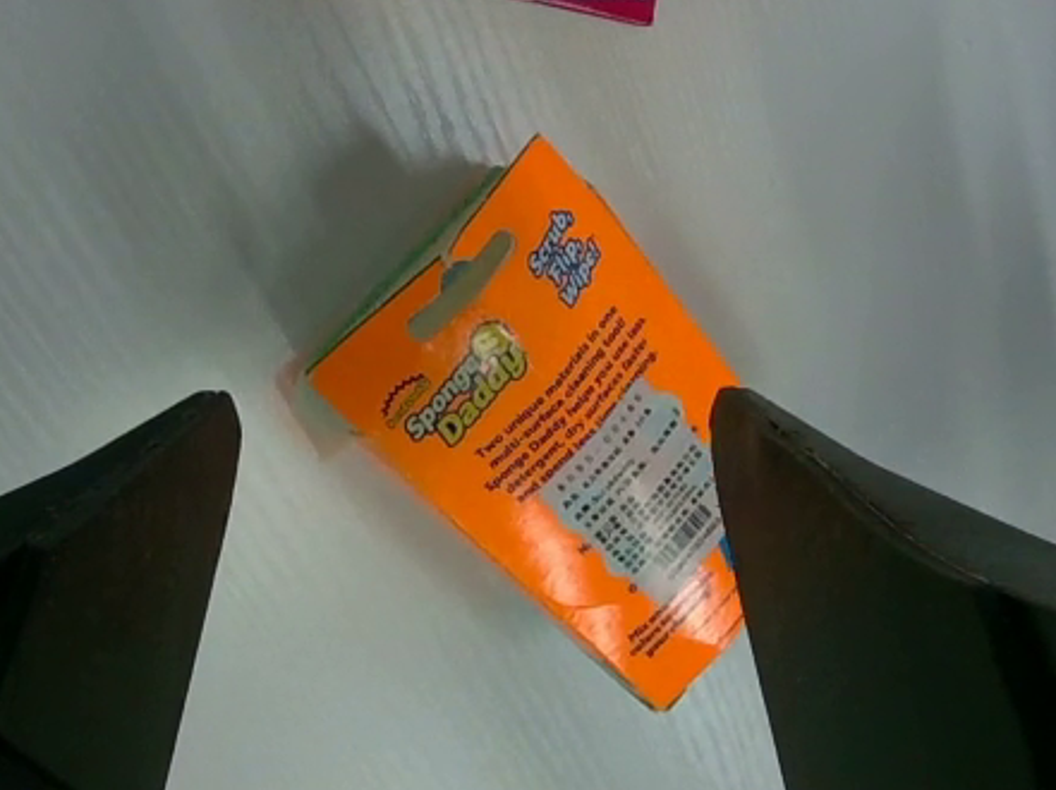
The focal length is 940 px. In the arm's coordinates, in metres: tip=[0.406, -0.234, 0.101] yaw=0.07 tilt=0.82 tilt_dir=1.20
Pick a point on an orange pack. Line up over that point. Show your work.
Orange pack: pixel (530, 372)
Going straight down, the gripper lands at: (404, 375)
Offset right in the image ≈ 0.025 m
Offset up in the image ≈ -0.001 m
Image right, in the arm's axes = (cos(yaw), sin(yaw)) = (cos(0.07), sin(0.07)) = (0.998, 0.070)
Image up, in the arm's axes = (-sin(yaw), cos(yaw)) = (-0.070, 0.998)
Move = offset right × image right + offset up × image up = 0.025 × (0.998, 0.070) + (-0.001) × (-0.070, 0.998) = (0.025, 0.001) m
New position = tip + move = (0.406, -0.234) + (0.025, 0.001) = (0.431, -0.233) m
Length of the move = √(0.025² + 0.001²) = 0.025 m
Lined up before moving (within 0.02 m)? 0.025 ≥ 0.02, so no
